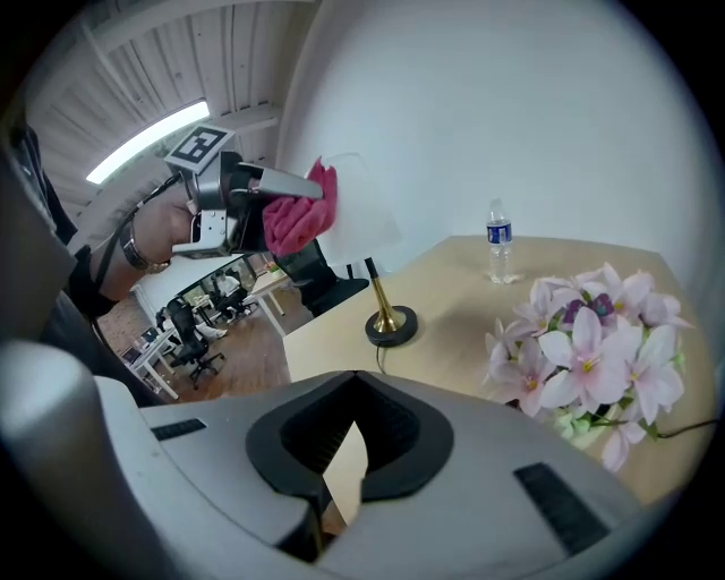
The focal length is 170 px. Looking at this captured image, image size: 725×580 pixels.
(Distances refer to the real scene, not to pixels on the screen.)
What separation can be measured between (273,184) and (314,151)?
6.855ft

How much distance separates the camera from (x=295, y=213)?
0.559ft

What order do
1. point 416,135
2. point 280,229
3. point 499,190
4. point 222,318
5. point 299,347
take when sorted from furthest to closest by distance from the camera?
point 222,318 > point 416,135 > point 499,190 > point 299,347 > point 280,229

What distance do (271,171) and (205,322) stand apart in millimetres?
5158

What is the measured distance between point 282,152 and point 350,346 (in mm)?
3488

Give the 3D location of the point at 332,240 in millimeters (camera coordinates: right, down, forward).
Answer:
(-43, -77, 276)

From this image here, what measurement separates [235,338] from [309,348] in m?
3.285

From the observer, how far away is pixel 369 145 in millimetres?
1011

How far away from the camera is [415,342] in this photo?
35.2 centimetres

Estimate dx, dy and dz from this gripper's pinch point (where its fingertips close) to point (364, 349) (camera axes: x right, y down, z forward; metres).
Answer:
(0.021, 0.096, 0.285)

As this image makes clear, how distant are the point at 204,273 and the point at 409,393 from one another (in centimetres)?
558.2

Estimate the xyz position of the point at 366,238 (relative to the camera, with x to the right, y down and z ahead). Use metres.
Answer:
(0.013, -0.077, 0.265)

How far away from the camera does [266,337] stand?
2.381 meters

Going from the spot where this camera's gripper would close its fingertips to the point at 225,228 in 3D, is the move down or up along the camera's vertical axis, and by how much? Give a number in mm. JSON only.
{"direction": "up", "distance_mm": 116}

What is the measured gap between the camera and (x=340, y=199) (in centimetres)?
24.4

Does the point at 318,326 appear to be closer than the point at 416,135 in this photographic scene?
Yes

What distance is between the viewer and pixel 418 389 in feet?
0.260

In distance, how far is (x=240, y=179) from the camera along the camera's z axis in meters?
0.148

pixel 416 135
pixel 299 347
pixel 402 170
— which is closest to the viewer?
pixel 299 347

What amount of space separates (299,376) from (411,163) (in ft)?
3.800

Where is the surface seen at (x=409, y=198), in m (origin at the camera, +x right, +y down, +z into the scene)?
(0.335, -0.577, 1.019)

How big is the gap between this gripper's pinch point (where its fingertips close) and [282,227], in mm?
154

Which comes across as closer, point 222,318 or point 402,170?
point 402,170

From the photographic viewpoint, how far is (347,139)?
3.746 feet

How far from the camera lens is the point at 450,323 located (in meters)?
0.359

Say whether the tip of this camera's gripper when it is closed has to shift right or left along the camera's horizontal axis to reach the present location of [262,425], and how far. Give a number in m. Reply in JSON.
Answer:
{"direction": "left", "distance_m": 0.029}

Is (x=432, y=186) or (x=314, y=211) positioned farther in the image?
(x=432, y=186)
